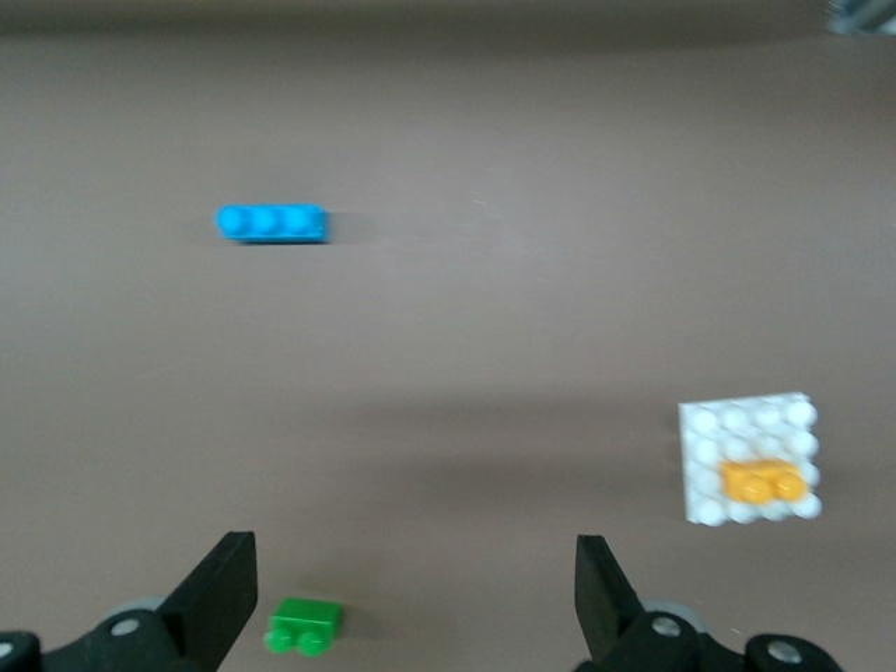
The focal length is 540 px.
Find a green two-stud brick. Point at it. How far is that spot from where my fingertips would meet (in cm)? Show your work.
Where the fingertips would meet: pixel (418, 547), depth ~ 16.4 cm
Green two-stud brick: pixel (305, 625), depth ~ 55.7 cm
Forward = object depth - fingertip depth = 55.7 - 16.4 = 39.3 cm
Right of the fingertips ~ -14.1 cm
Down from the fingertips ~ 23.1 cm
Total distance = sqrt(forward**2 + right**2 + down**2) = sqrt(39.3**2 + (-14.1)**2 + 23.1**2) = 47.7 cm
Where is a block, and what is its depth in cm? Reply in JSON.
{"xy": [763, 482], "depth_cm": 51.9}
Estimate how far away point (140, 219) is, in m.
0.57
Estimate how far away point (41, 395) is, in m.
0.59
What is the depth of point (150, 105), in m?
0.56
